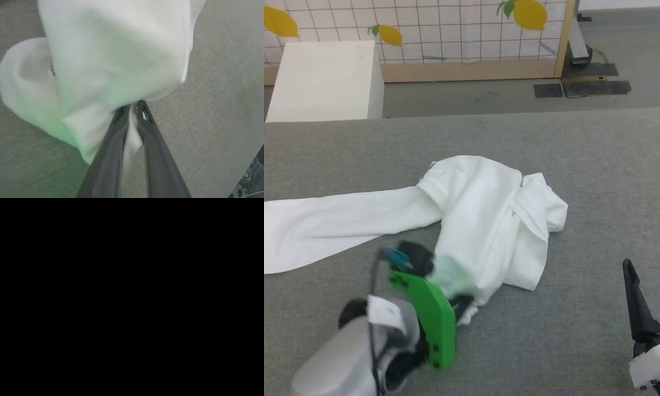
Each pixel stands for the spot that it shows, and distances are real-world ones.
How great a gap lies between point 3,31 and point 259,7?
1.665ft

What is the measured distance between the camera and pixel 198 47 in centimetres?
18.2

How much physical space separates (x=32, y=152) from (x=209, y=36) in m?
0.243

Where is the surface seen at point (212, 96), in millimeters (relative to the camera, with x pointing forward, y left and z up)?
(172, -101, 3)

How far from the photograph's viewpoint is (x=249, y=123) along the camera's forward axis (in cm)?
20.0

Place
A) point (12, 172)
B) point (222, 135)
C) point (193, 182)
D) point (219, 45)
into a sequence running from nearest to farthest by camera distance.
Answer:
point (12, 172) → point (193, 182) → point (222, 135) → point (219, 45)

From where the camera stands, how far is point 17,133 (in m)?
0.084

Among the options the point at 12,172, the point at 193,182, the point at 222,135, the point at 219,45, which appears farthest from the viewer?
the point at 219,45

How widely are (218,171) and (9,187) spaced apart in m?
0.194

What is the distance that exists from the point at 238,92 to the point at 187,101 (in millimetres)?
103

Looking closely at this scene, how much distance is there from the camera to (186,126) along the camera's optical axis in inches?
5.78

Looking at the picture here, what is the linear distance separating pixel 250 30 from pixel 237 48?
3.68 inches

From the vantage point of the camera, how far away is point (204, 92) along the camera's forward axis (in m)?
0.168

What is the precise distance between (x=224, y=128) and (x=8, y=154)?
21.3cm

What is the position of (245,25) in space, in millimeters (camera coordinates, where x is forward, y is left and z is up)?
(260, -225, 144)

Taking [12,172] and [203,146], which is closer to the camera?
[12,172]

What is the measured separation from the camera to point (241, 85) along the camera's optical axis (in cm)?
20.6

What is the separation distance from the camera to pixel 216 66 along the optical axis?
188 mm

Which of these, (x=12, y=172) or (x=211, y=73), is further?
(x=211, y=73)

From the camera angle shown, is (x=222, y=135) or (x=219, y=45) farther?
(x=219, y=45)

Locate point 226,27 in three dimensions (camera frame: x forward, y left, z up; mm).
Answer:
(223, -160, 120)

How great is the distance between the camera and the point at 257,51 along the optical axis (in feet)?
0.839

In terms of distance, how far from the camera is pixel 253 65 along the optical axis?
0.780 feet
